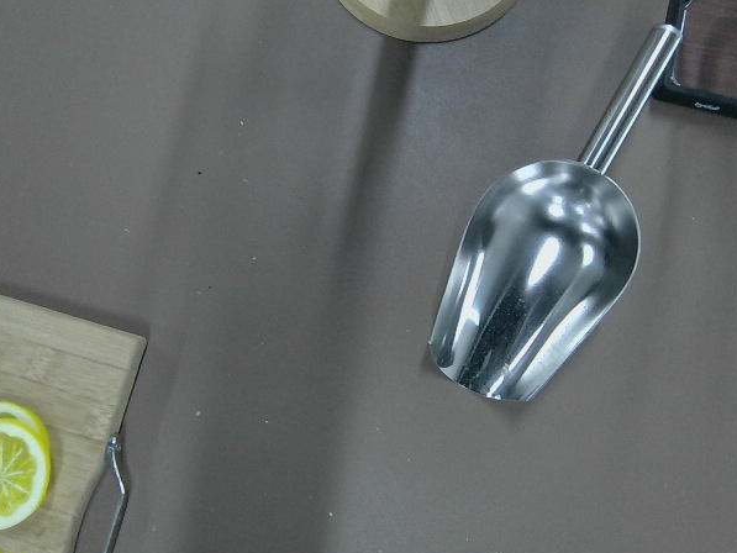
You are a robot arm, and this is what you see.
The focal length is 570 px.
Find the distance between pixel (369, 200) and the camera.
37.6cm
Tell me the distance from the camera to pixel (56, 231).
37.4cm
Depth to pixel (332, 204), please.
37.6cm
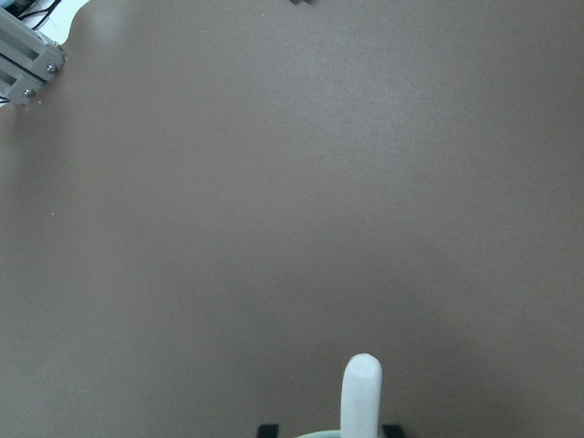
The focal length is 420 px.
Find the distance between pixel (384, 296) and the camera.
25.2cm
Tell me the distance from the camera to pixel (497, 108).
25.7cm
Depth to pixel (336, 233), please.
27.4cm
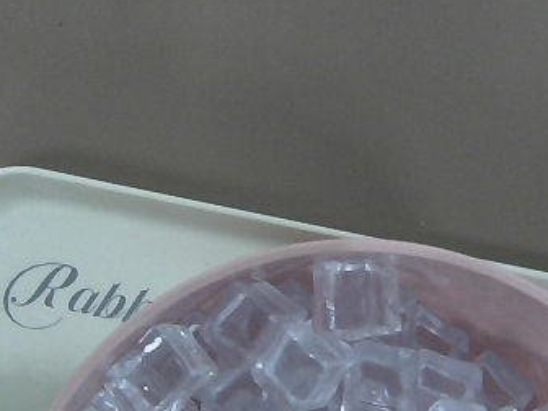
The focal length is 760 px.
Find the distance between pixel (406, 23) and the camera.
30.7cm
Tell me the distance from the camera to pixel (273, 83).
30.7cm
Depth to pixel (51, 203), please.
30.4cm
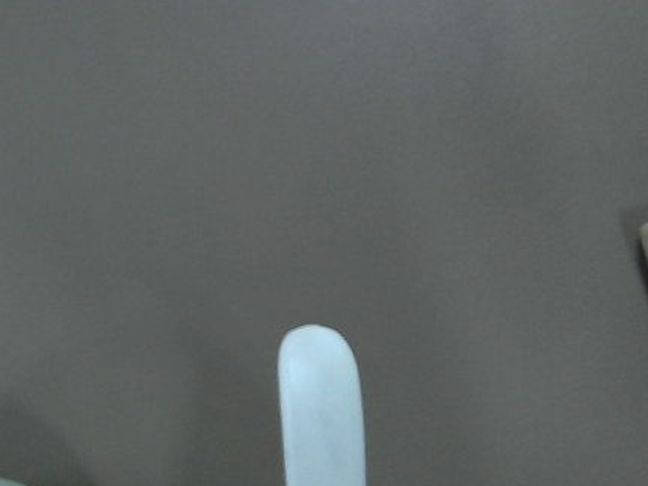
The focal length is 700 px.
Find the distance between pixel (465, 263) and the camera.
26.5cm
Tell me the distance from the camera to pixel (624, 263).
25.8cm
Depth to pixel (449, 290), please.
26.6cm
